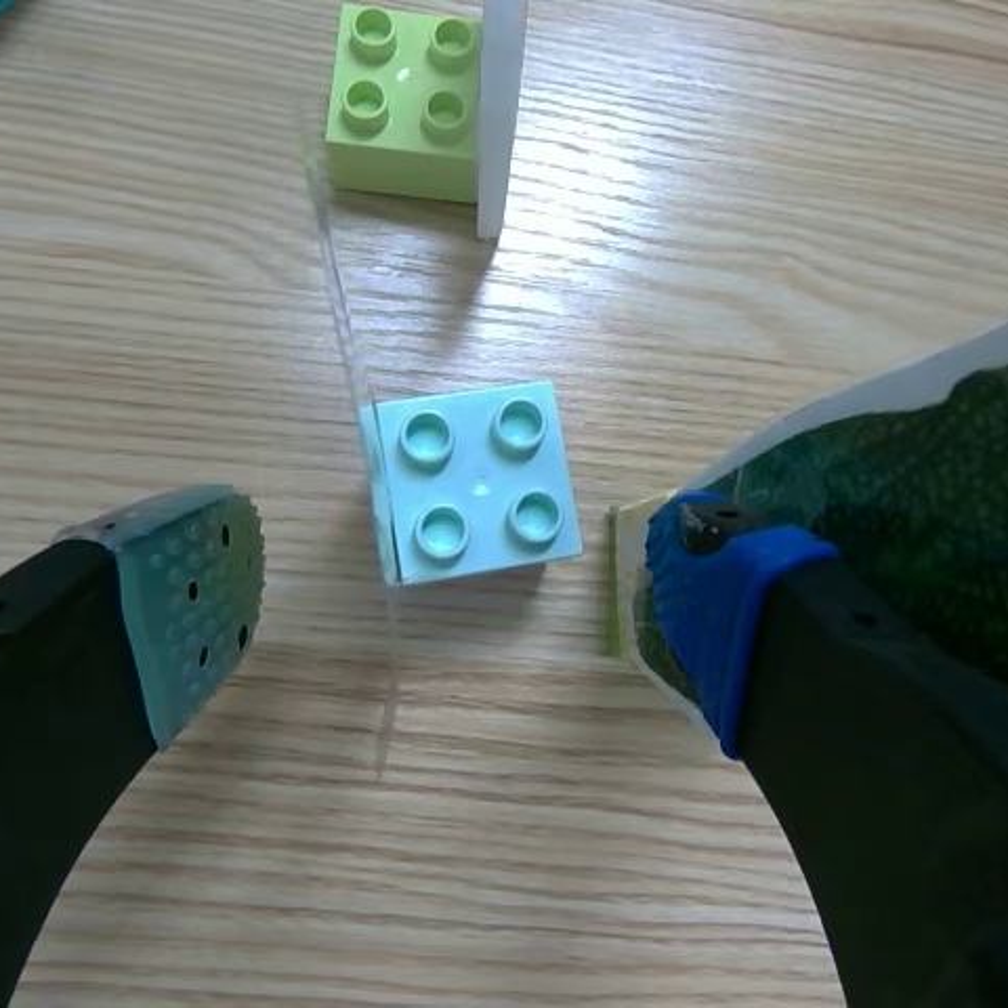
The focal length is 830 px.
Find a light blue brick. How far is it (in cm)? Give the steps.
Location: (473, 507)
Opposite edges: (373, 497), (568, 469)
Apparent span = √((568 − 373)² + (497 − 469)²) = 197 px
True span ≈ 3.8 cm
Depth = focal length × true span / apparent span = 830 × 3.8 / 197 = 16.0 cm
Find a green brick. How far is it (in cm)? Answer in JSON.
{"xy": [404, 72], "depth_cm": 17.2}
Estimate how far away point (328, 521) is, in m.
0.181
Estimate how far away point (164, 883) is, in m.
0.166
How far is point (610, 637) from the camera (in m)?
0.188
